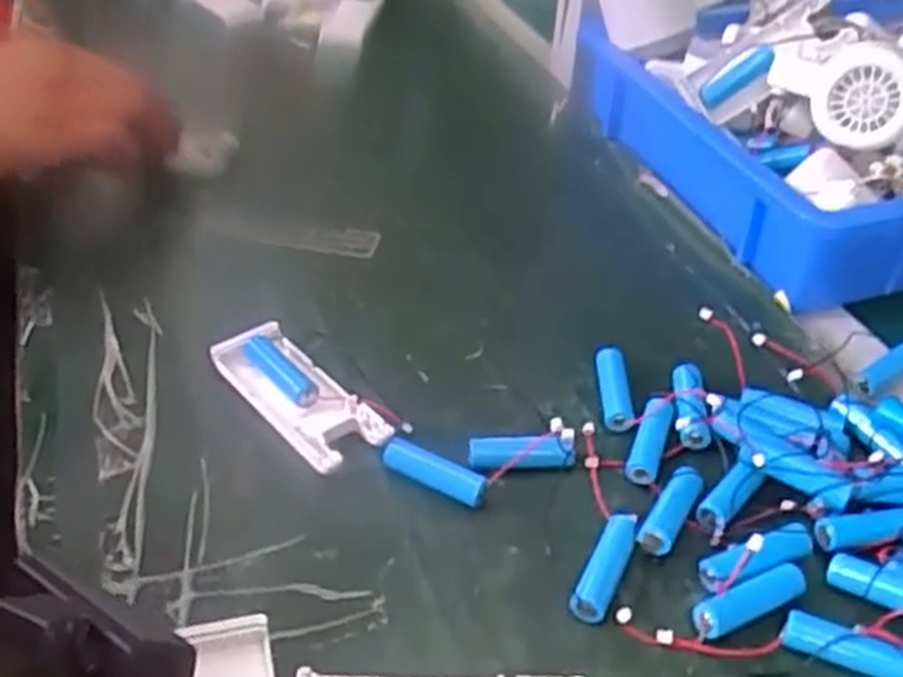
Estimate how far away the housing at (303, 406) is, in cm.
46.6
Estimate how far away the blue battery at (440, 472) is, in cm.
43.1
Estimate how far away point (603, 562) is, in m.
0.385
